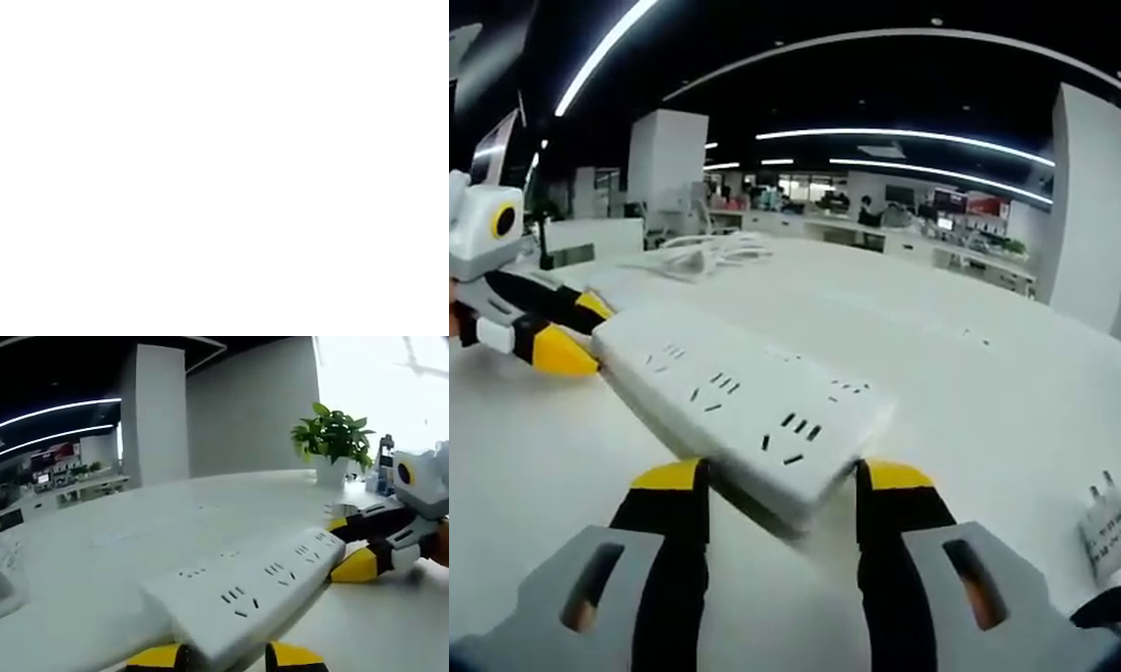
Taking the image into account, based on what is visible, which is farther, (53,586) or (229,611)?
(53,586)

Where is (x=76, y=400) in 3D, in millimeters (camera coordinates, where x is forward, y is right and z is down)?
(3355, -2951, -2351)

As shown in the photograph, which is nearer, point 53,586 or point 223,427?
point 53,586

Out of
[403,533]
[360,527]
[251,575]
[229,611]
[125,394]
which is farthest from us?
[125,394]

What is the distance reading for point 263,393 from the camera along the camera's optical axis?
2.571 meters

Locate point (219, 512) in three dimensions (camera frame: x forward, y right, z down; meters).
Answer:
(0.431, -0.010, 0.018)

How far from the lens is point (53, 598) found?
6.39 inches

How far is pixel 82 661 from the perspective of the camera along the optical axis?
0.096 metres

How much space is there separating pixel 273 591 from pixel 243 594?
0.068ft

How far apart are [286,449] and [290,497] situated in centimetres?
217.3

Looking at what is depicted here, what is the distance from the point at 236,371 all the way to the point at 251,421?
0.857m

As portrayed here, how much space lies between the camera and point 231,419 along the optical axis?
3.032 metres

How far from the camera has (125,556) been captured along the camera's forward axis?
25.8cm

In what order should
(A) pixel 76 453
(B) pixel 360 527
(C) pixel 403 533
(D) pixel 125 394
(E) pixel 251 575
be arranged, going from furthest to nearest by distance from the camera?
(A) pixel 76 453
(D) pixel 125 394
(B) pixel 360 527
(C) pixel 403 533
(E) pixel 251 575

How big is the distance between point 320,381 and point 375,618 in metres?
2.686

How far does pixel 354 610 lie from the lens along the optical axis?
14.2 centimetres

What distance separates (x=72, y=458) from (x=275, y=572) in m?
5.374

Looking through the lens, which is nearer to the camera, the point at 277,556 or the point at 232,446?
the point at 277,556

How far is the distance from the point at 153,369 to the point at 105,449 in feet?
8.624

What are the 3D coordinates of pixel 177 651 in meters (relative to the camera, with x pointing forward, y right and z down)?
(0.086, -0.023, 0.070)

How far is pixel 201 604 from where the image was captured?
110 mm

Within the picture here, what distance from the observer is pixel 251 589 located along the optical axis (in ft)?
0.414

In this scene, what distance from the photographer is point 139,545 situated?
29.2cm
